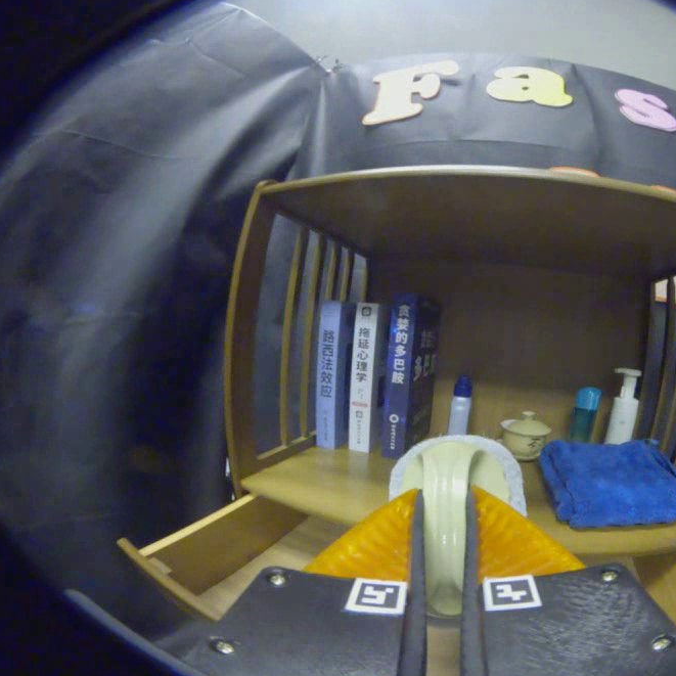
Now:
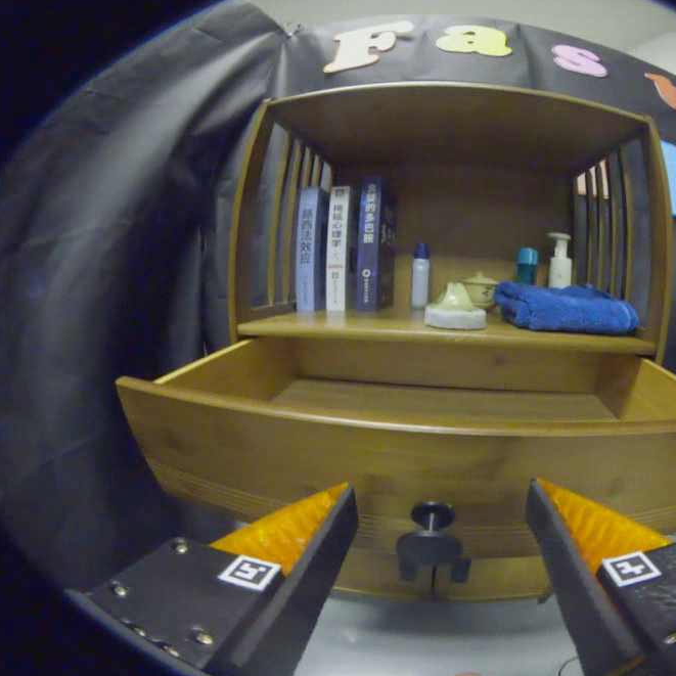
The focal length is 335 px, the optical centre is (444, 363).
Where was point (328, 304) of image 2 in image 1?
[351, 444]
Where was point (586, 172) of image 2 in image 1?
[669, 279]
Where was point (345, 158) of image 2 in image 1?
[382, 248]
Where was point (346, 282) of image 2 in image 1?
[371, 422]
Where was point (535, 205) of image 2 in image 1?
[605, 318]
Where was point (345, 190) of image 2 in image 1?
[373, 309]
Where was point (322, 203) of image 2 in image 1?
[346, 323]
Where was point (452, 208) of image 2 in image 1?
[507, 321]
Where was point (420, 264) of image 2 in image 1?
[460, 404]
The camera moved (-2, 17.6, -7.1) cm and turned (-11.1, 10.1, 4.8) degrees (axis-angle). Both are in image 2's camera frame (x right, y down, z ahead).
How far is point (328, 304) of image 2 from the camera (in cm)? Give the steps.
In image 1: (351, 444)
Lens distortion: too large to triangulate
Estimated depth: about 54.2 cm
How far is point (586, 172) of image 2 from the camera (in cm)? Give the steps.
In image 1: (669, 279)
Lens distortion: too large to triangulate
Estimated depth: about 54.2 cm
